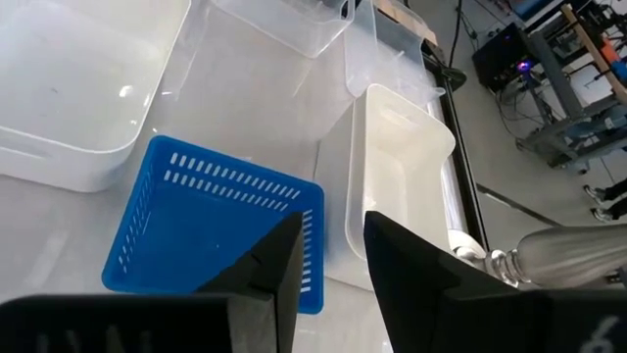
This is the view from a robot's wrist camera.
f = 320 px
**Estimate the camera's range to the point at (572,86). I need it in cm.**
Depth: 282.2 cm.

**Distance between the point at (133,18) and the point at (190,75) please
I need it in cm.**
Estimated: 7.3 cm.

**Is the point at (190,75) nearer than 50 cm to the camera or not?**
yes

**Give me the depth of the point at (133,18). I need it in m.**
Roughly 0.309 m from the viewpoint.

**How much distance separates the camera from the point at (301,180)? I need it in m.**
About 0.291 m.

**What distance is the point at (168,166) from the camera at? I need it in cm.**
The point at (168,166) sits about 26.1 cm away.

